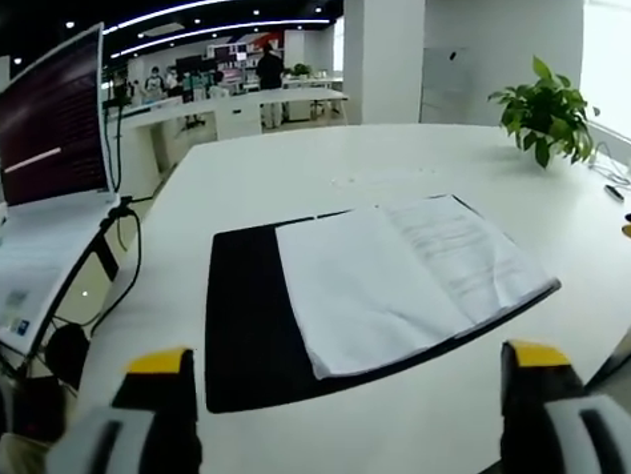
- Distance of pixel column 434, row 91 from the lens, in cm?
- 306.4 centimetres
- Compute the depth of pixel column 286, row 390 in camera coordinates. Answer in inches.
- 9.6 inches
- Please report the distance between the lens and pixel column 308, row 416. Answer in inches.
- 8.7 inches
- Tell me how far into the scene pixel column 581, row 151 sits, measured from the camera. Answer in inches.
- 23.4 inches
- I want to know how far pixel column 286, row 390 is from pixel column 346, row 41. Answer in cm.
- 332.8 centimetres
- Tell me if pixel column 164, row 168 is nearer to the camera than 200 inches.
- Yes
